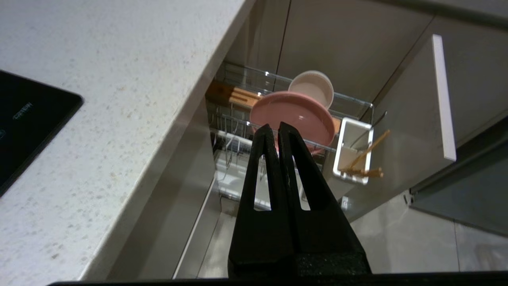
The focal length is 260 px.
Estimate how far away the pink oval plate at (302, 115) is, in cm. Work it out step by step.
Physical size ~ 17.9 cm
Opposite edges: (256, 102), (333, 125)
Size in pixels = sqrt((333 - 256)**2 + (125 - 102)**2) = 80 px
Depth = focal length * physical size / size in pixels = 260 * 17.9 / 80 = 58.2 cm
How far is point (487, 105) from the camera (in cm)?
70.3
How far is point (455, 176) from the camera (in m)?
0.903
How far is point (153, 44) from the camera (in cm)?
27.5
